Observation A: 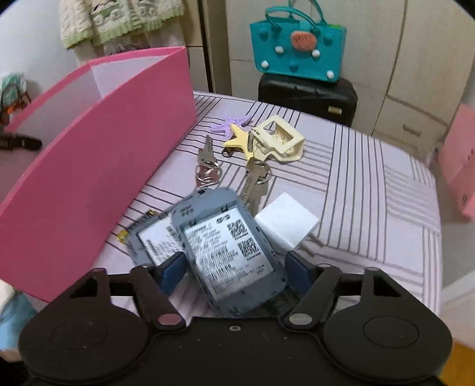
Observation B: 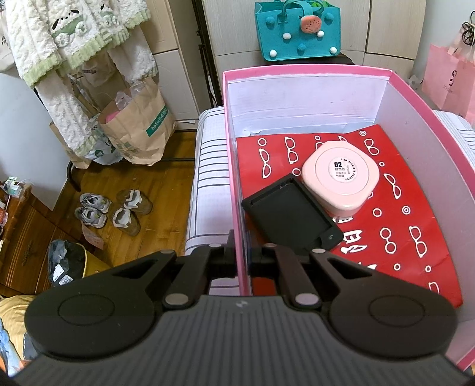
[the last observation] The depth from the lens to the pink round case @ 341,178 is 8.2 in.
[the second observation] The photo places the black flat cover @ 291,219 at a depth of 8.0 in.
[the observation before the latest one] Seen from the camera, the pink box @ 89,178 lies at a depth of 6.0 in.
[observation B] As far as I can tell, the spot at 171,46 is 35.3 in from the camera.
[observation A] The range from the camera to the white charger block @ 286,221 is 6.7 in.
